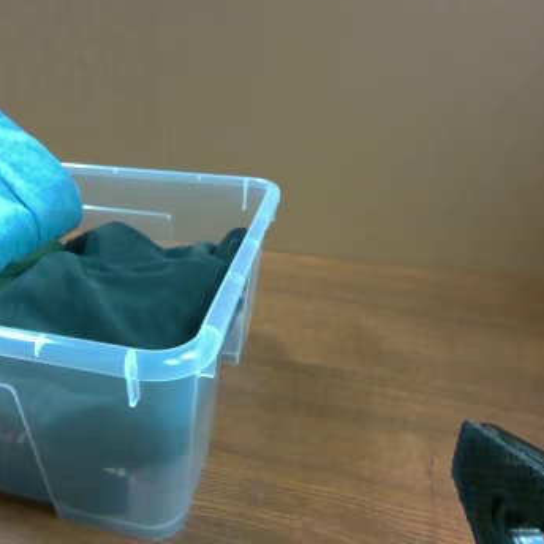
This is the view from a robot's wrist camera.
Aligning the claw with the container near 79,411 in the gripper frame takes 6.7 cm to the left and 9.4 cm down.
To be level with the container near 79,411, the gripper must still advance 11.5 cm.
